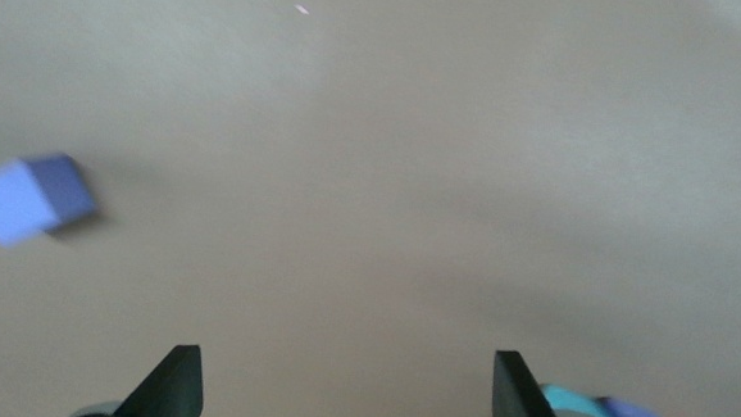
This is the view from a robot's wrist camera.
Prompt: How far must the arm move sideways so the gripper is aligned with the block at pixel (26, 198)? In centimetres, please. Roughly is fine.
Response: left: 30 centimetres

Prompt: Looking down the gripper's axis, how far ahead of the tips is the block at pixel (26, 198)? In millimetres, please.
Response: about 267 millimetres

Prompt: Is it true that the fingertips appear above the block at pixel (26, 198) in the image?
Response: no

